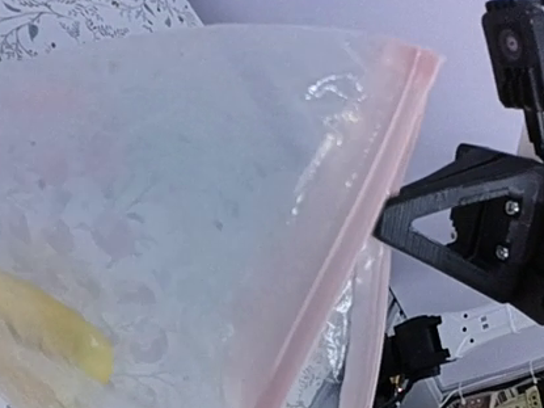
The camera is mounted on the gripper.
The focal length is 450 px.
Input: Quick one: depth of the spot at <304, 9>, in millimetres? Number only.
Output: 743
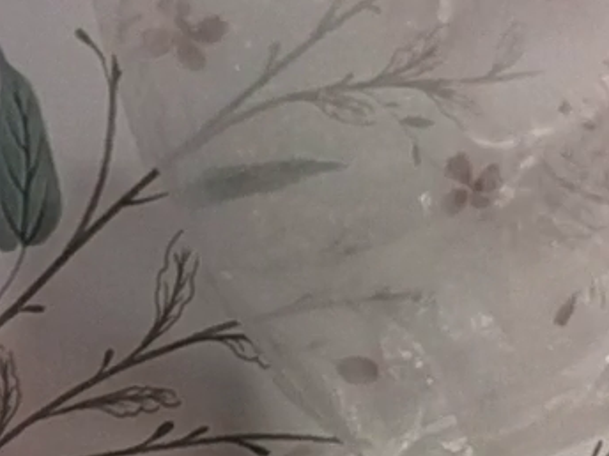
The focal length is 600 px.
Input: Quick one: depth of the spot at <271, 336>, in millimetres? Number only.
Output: 107
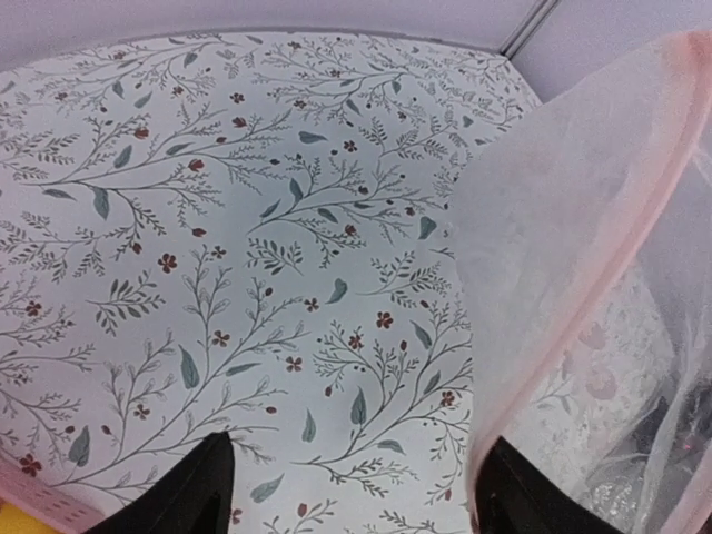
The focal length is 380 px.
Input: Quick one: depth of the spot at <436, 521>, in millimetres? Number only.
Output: 277
